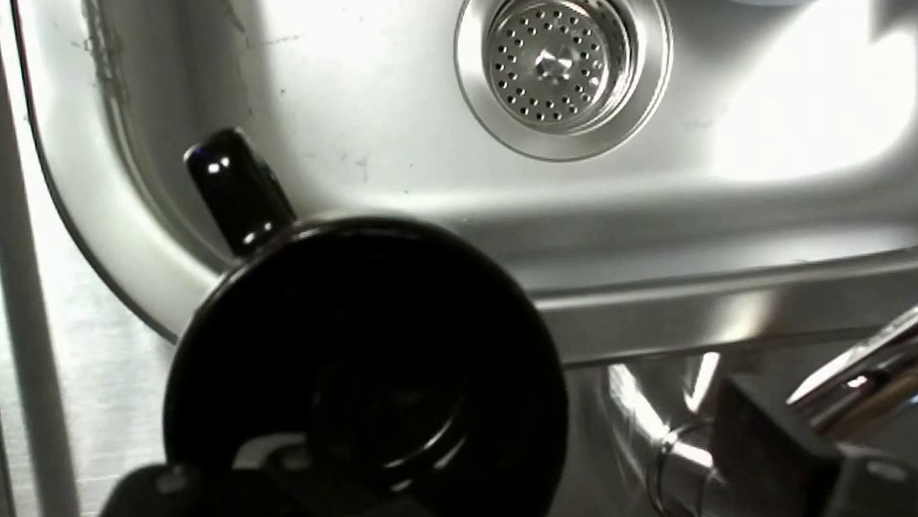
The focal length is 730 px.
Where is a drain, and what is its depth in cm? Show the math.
Pixel: (563, 44)
Endpoints: (458, 66), (669, 66)
Size in pixels = 669 - 458 = 211 px
Physical size: about 12.1 cm
Distance = focal length * physical size / size in pixels = 730 * 12.1 / 211 = 41.9 cm
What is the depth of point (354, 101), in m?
0.410
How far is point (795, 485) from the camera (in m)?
0.129
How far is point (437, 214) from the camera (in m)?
0.419
